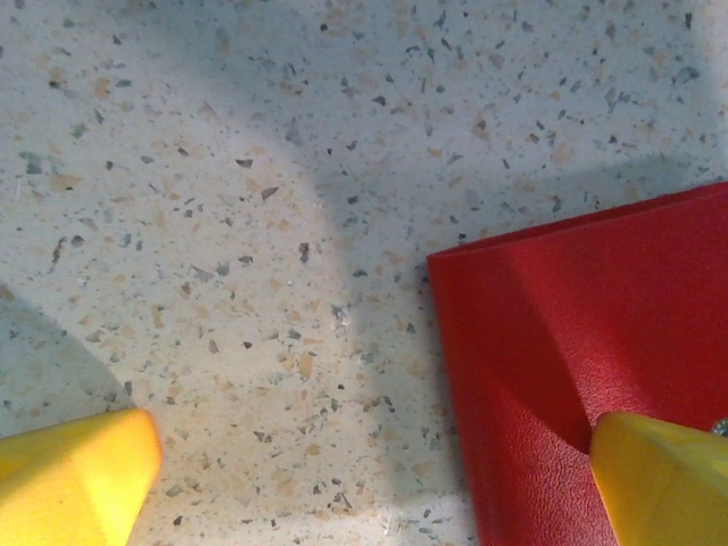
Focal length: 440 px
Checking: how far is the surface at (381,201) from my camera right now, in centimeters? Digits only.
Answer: 9.6
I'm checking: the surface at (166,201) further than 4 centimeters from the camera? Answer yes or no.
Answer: yes
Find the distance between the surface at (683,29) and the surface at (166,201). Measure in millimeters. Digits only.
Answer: 123
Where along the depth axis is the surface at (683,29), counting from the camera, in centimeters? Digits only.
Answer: 10.2
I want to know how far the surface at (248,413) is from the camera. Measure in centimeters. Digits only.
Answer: 9.6
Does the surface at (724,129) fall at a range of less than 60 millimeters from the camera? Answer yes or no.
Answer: no
